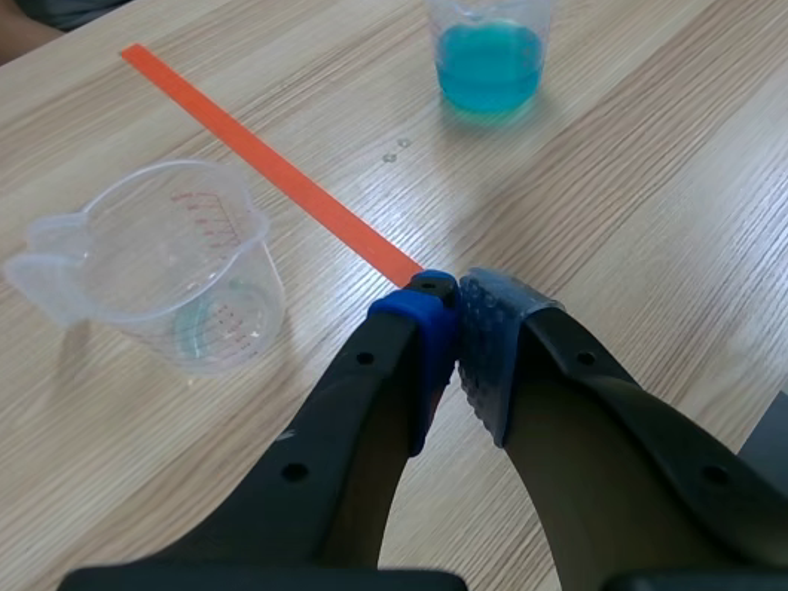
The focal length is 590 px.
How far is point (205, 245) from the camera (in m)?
0.34
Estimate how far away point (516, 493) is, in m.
0.28
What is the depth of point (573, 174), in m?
0.40
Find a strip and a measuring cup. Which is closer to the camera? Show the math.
Strip: at (309, 196), depth ≈ 39.5 cm
Measuring cup: at (164, 260), depth ≈ 33.3 cm
Depths: 33.3 < 39.5
Closer: measuring cup
